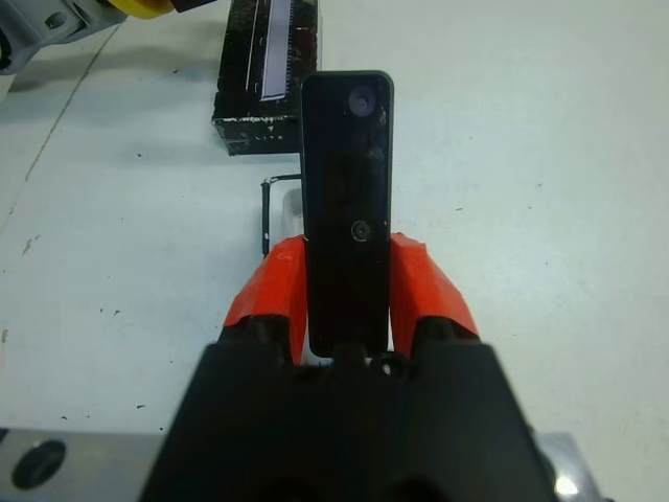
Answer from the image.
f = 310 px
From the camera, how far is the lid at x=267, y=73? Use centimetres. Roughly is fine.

Approx. 17 cm

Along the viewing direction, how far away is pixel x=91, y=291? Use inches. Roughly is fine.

Approx. 6 in

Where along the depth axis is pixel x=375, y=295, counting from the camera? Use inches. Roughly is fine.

Approx. 4 in

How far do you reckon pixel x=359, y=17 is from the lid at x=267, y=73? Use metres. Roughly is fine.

Approx. 0.10 m

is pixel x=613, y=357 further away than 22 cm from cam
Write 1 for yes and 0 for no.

0

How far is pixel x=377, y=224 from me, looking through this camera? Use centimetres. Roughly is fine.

Approx. 11 cm

